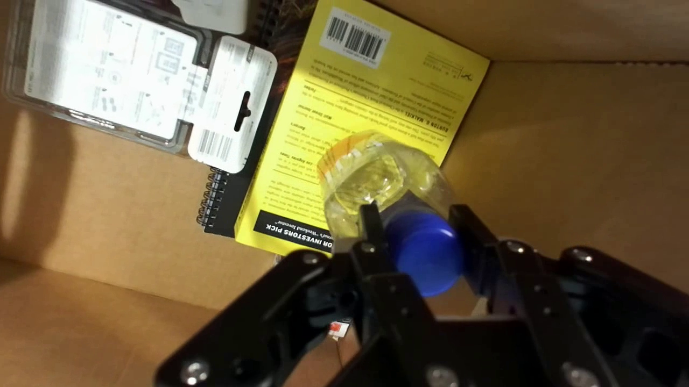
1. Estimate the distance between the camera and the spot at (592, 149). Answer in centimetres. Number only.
19
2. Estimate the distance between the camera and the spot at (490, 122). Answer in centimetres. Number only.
28
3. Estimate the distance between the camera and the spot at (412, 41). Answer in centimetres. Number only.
29
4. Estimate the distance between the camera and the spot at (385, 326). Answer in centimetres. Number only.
9
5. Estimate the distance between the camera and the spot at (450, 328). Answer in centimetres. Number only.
9
